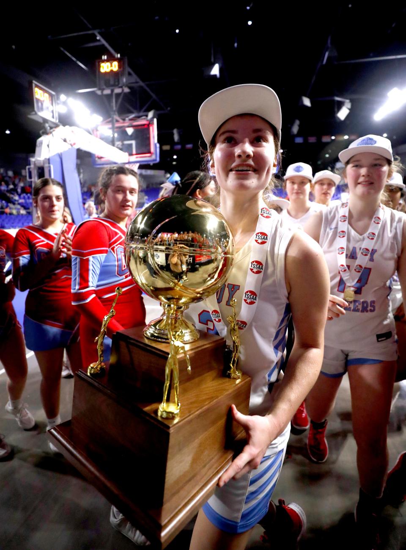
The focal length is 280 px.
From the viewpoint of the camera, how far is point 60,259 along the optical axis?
89.4 inches

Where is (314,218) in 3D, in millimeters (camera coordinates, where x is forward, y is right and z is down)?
(2086, 823, -419)

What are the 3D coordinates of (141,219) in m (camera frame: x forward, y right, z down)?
(0.71, -0.16, -0.14)

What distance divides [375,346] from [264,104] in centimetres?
150

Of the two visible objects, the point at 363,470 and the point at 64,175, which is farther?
the point at 64,175

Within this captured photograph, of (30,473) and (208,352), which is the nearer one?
(208,352)

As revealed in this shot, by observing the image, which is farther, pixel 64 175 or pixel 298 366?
pixel 64 175

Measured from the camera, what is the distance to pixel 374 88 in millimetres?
10398

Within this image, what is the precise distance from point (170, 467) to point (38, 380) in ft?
11.1

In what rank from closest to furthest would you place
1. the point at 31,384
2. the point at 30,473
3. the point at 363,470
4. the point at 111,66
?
the point at 363,470, the point at 30,473, the point at 31,384, the point at 111,66

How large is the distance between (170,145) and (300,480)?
1973cm

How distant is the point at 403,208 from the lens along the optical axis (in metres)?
4.22

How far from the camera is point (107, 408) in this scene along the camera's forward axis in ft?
2.43

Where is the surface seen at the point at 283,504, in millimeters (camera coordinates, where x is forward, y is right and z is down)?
(1713, 491, 1393)

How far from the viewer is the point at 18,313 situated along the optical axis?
4.33 meters

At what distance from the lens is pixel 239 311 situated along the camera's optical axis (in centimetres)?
89

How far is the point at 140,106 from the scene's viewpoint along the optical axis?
1349cm

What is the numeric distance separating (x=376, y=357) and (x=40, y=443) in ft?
8.66

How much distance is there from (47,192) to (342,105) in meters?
13.3

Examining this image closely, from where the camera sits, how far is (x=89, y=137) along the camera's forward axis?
311 inches

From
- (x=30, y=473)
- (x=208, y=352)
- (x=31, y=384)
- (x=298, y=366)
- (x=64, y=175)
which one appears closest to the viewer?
(x=208, y=352)

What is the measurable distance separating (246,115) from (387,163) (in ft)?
4.42

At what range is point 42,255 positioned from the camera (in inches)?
86.7
